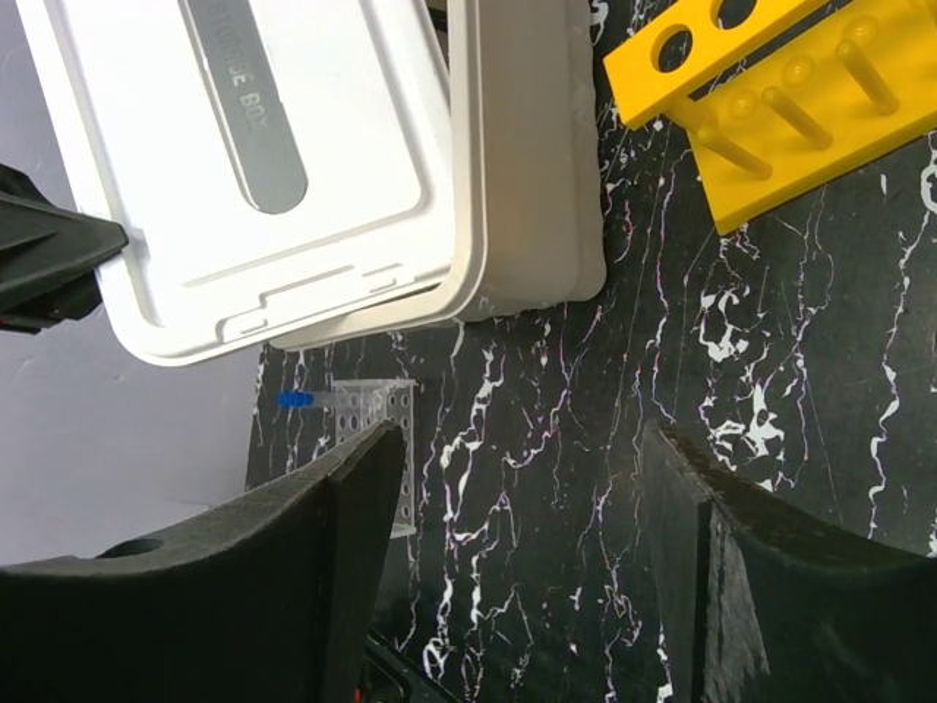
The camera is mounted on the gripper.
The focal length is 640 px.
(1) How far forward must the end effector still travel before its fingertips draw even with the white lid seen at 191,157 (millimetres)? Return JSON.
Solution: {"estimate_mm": 218}
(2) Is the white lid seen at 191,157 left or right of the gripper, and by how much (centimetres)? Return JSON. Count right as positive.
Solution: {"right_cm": -18.2}
